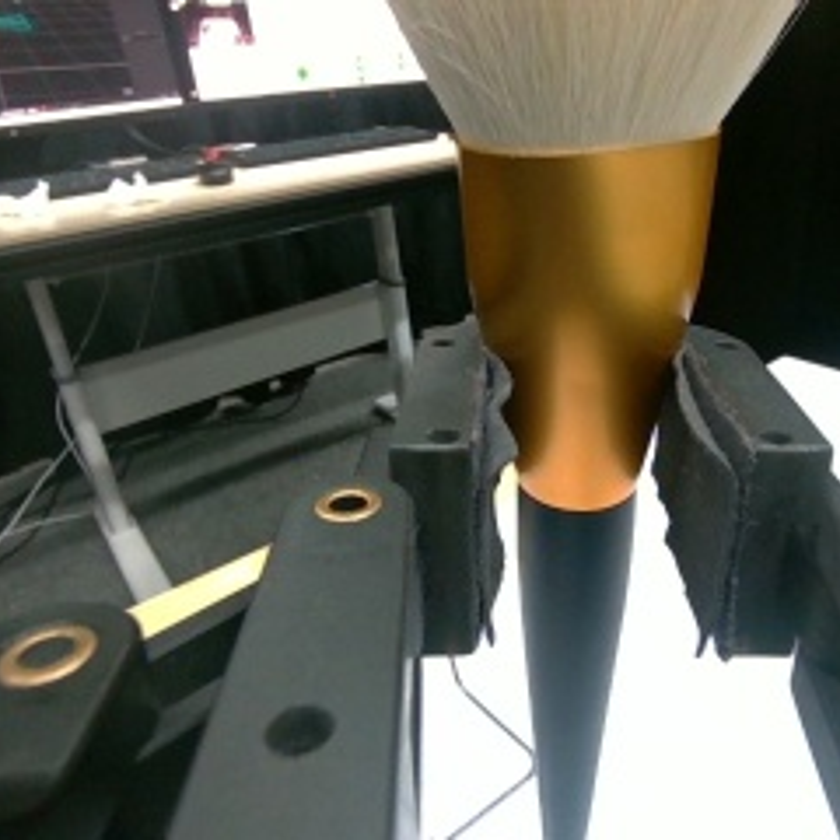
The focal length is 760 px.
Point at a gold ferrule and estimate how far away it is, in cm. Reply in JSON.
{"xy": [582, 218], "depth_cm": 8.7}
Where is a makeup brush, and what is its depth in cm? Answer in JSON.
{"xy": [586, 89], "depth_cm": 7.9}
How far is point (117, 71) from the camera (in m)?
1.446
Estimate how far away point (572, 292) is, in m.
0.091
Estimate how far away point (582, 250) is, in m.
0.089
